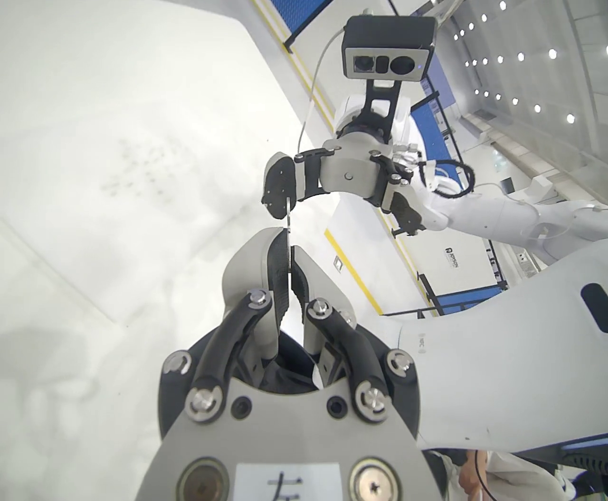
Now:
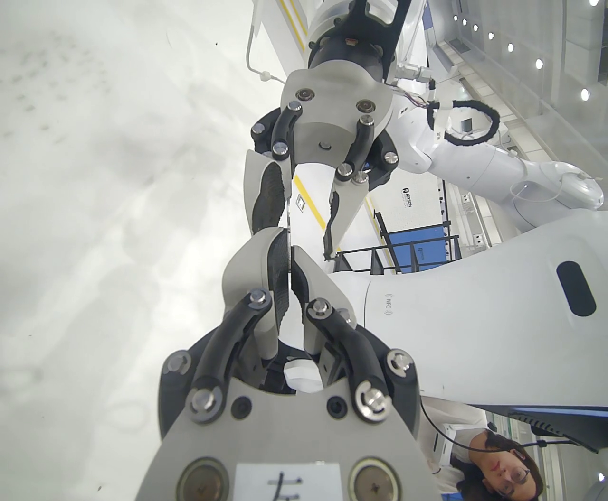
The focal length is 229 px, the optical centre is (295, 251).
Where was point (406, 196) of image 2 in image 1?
[450, 256]
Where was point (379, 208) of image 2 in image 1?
[422, 269]
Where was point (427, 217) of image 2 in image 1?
[477, 277]
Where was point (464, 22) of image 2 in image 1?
[486, 93]
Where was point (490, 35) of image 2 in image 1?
[514, 101]
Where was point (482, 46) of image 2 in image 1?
[508, 111]
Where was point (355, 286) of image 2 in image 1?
[388, 328]
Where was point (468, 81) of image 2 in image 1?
[500, 144]
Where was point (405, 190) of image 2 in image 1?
[448, 249]
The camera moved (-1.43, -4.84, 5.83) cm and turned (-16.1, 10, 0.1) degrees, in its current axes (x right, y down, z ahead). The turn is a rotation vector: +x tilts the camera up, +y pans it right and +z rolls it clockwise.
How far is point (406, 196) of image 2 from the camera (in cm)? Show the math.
Same point in image 1: (450, 256)
Lens distortion: small
Without the rotation = (450, 256) rotated by (16.1, -10, -0.1) degrees = (401, 193)
Disparity in x = 401 − 406 = -5 px, too small to triangulate
Estimated depth ≈ 388.4 cm
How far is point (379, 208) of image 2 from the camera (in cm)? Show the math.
Same point in image 1: (422, 269)
Lens distortion: small
Without the rotation = (422, 269) rotated by (16.1, -10, -0.1) degrees = (375, 205)
Disparity in x = 375 − 379 = -4 px, too small to triangulate
Estimated depth ≈ 427.6 cm
